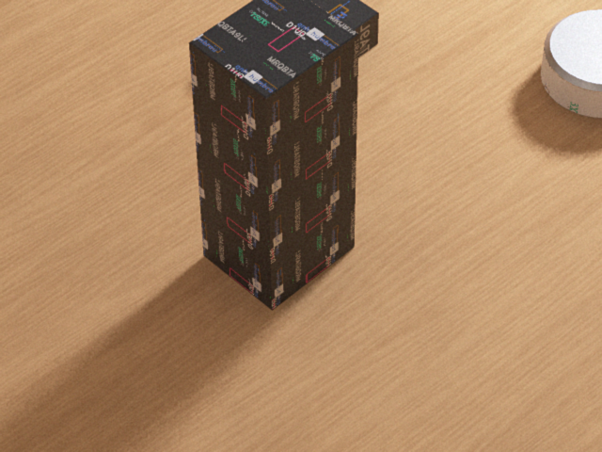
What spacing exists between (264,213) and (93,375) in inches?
6.18

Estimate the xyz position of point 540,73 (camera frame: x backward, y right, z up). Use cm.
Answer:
(-143.1, 17.7, 11.2)

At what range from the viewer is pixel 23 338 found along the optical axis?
127.3 cm

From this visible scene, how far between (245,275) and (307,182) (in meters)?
0.10

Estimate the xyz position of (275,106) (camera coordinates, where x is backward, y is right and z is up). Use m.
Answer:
(-1.147, -0.015, 0.070)

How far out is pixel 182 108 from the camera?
1.41 m

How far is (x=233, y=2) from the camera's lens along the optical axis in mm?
1484

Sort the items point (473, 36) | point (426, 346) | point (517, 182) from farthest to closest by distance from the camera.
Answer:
point (473, 36)
point (517, 182)
point (426, 346)

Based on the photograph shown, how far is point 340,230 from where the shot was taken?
1.29 m

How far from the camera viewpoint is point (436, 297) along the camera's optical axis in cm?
129.4

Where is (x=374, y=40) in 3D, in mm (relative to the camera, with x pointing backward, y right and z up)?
(-1445, 55, 139)

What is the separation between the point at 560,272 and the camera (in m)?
1.31

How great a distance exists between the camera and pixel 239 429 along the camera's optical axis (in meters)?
1.22

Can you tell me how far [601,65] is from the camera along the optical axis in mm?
1387

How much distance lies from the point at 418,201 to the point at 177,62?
0.22 m

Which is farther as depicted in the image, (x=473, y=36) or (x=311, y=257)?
(x=473, y=36)

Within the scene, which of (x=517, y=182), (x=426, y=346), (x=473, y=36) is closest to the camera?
(x=426, y=346)

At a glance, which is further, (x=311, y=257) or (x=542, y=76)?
(x=542, y=76)

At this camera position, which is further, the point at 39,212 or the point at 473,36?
the point at 473,36

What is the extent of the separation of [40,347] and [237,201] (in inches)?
6.47

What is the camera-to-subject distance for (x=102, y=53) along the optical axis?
4.752 ft

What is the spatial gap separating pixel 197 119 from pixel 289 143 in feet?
0.22
